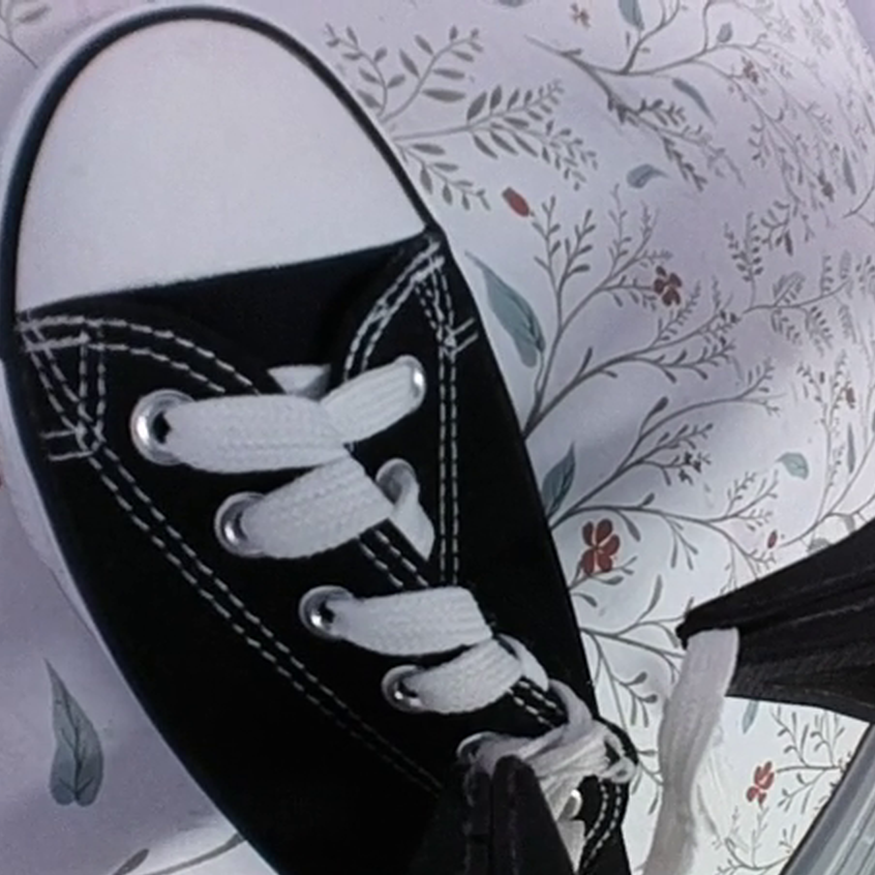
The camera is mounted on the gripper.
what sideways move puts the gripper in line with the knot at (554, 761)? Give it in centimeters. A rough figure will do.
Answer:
right: 1 centimetre
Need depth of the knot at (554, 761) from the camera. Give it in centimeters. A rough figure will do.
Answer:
roughly 9 centimetres
